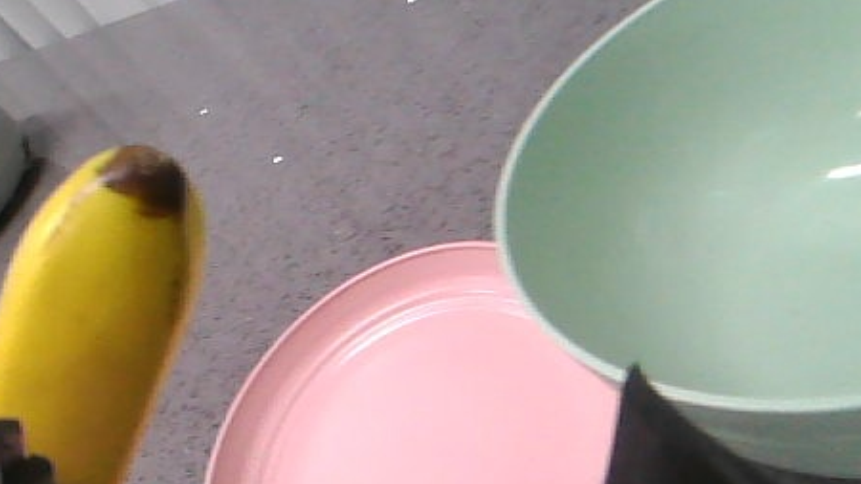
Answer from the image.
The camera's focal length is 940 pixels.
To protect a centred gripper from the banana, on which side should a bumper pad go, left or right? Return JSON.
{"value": "left"}
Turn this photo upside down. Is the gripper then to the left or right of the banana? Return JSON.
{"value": "left"}
